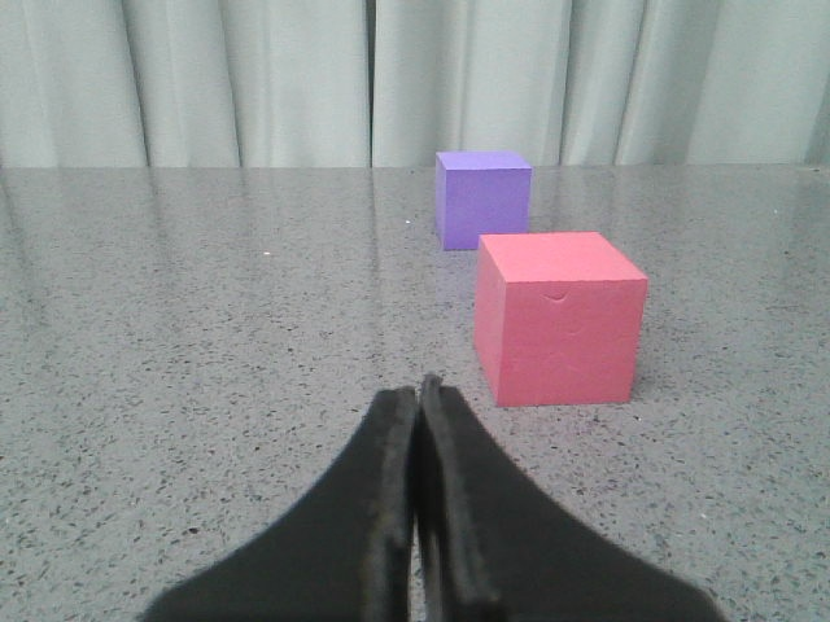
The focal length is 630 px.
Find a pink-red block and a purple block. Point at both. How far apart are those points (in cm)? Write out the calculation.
Pink-red block: pixel (560, 297), depth ≈ 26.1 cm
Purple block: pixel (483, 187), depth ≈ 44.6 cm
Gap in the image plane ≈ 7.4 cm
Depth gap = 44.6 - 26.1 = 18.5 cm
Straight-line distance = sqrt(gap in the image plane^2 + depth gap^2) = sqrt(7.4^2 + 18.5^2) = 19.9 cm
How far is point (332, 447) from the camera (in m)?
0.25
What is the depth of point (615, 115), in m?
0.72
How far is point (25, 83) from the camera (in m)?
0.65
